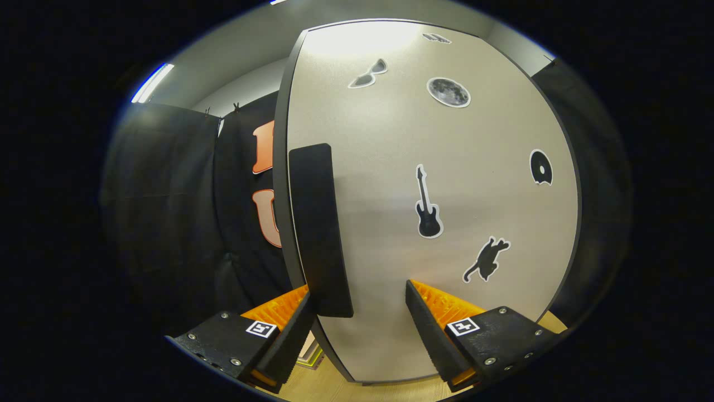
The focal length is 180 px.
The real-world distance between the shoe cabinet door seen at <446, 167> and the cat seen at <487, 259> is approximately 0.108 meters.
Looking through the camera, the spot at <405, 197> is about 0.147 meters away.
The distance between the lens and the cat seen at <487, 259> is 0.140 meters.
